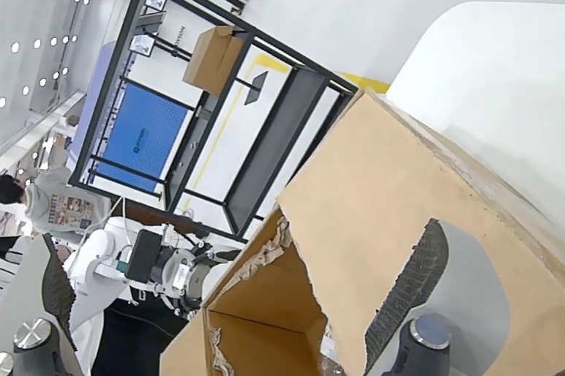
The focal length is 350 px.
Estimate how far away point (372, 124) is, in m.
0.26
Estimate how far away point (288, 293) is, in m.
0.41
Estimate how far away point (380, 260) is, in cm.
20.8
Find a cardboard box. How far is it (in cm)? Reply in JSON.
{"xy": [216, 50], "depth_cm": 122.4}
